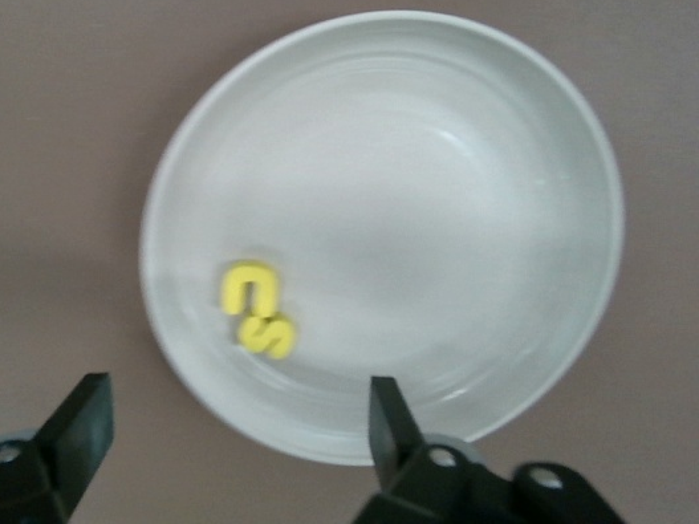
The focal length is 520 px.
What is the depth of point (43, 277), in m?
0.230
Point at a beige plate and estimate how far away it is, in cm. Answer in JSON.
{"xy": [540, 153], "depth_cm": 21.8}
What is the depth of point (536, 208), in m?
0.227
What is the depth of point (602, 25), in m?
0.216
